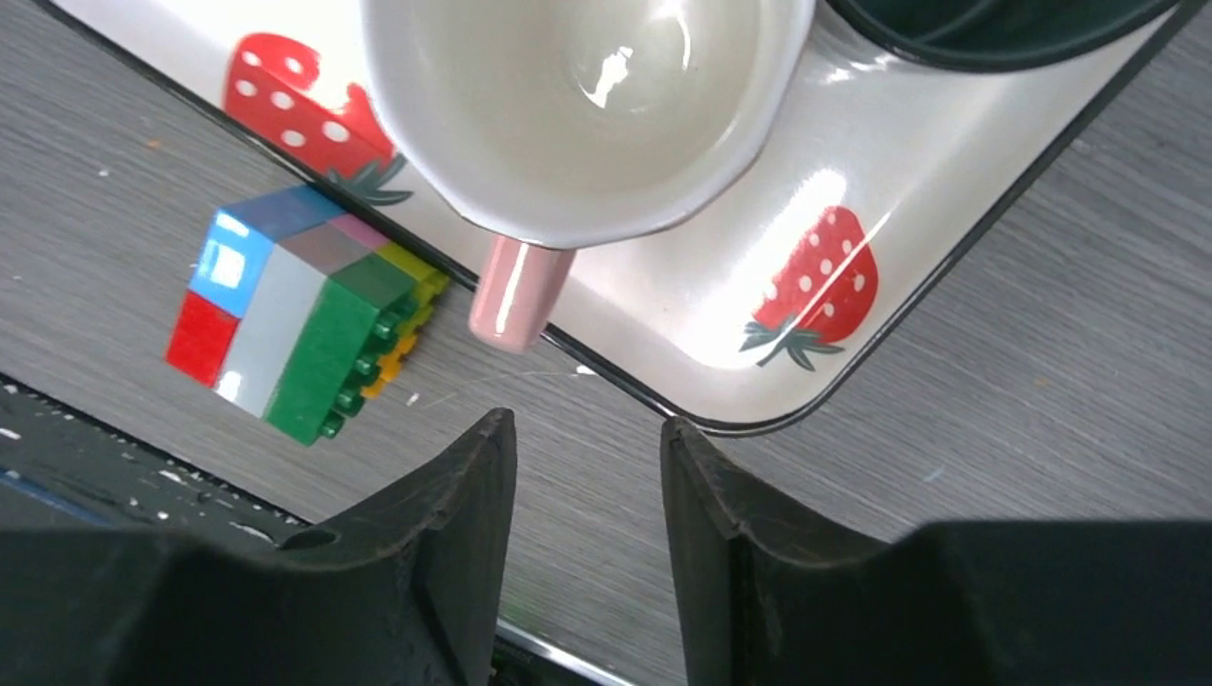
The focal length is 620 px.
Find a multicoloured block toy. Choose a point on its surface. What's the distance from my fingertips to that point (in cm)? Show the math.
Where the fingertips would meet: pixel (586, 425), depth ≈ 14.9 cm
Multicoloured block toy: pixel (309, 296), depth ≈ 19.5 cm
Ahead = object depth - fingertip depth = 19.5 - 14.9 = 4.6 cm
Right of the fingertips ≈ -8.9 cm
Down from the fingertips ≈ -3.5 cm
Distance = √(ahead² + right² + down²) = √(4.6² + (-8.9)² + (-3.5)²) = 10.6 cm
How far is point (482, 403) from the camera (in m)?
0.275
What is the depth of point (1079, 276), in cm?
22.0
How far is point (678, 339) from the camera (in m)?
0.246
